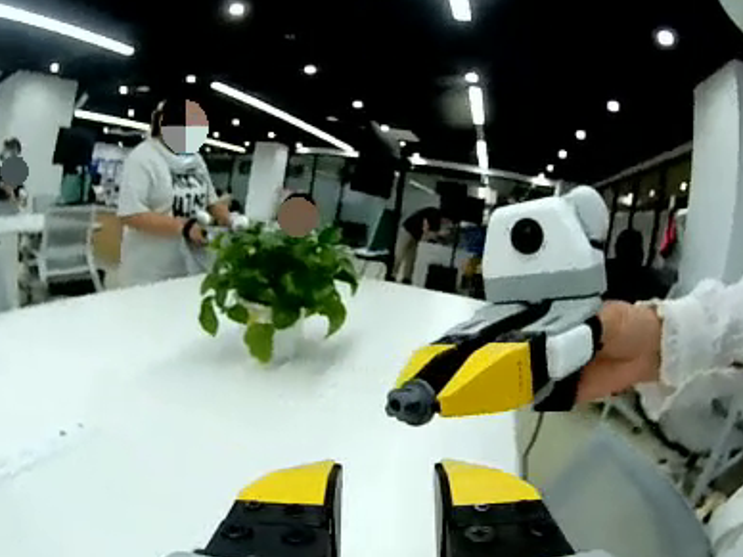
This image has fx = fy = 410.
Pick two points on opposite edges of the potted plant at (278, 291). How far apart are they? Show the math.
Physical size ≈ 26.1 cm
Opposite edges: (276, 357), (280, 231)
Size in the image = √((280 - 276)² + (357 - 231)²) = 126 px
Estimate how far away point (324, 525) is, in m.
0.075
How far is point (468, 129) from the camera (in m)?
5.498
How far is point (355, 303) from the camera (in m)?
1.507
